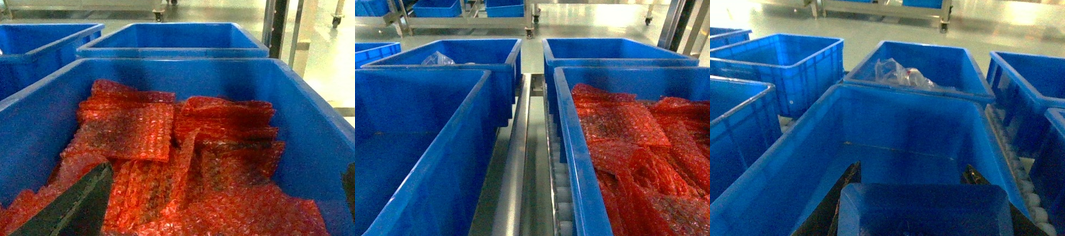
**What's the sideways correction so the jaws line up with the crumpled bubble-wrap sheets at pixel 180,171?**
Left: 3.3 cm.

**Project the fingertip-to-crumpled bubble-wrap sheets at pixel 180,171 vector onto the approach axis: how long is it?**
Around 16.2 cm.

